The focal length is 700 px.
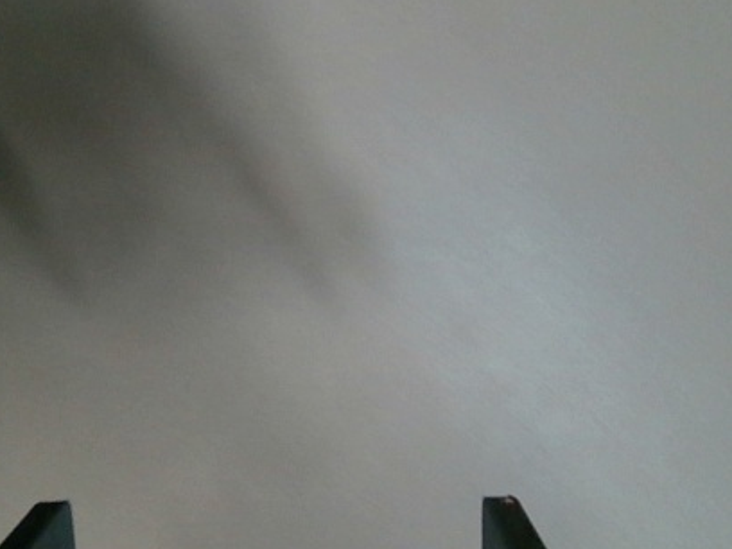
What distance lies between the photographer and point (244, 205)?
0.266 metres

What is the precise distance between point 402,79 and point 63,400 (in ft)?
0.614

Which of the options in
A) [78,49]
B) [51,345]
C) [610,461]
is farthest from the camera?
[610,461]

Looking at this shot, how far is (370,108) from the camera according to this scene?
0.855 ft

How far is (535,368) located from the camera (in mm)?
293

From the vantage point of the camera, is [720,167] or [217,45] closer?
[217,45]

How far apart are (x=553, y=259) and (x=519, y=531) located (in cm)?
16.4

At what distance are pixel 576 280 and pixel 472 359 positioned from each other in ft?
0.172

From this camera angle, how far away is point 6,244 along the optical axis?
0.261 m

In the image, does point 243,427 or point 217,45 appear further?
point 243,427

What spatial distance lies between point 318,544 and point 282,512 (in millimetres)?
22

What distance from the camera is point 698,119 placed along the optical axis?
0.272 meters

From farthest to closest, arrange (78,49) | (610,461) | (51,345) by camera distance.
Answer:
(610,461) → (51,345) → (78,49)

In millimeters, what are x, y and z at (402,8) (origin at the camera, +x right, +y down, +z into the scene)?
(13, -98, 252)

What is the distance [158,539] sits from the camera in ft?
0.980

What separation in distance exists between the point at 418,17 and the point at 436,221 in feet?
0.253

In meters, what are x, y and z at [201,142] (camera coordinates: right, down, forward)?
(-0.062, -0.050, 0.258)

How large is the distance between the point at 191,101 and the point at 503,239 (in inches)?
5.19

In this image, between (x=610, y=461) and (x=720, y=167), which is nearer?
(x=720, y=167)

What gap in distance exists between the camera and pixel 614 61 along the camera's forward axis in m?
0.264

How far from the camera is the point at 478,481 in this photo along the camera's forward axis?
0.304 meters

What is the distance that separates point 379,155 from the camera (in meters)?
0.265

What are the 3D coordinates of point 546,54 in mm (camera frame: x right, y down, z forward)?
(67, -82, 261)
